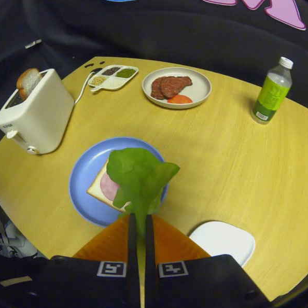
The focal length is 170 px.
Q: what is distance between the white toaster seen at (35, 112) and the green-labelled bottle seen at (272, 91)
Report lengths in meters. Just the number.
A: 0.529
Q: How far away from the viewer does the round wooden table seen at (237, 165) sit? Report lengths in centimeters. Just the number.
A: 33.2
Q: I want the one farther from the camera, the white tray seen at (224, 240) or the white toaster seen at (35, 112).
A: white toaster
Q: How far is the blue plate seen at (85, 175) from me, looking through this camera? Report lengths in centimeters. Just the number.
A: 33.3
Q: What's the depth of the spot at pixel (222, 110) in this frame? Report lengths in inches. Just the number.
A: 16.5
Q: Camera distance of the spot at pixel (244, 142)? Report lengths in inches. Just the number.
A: 14.1
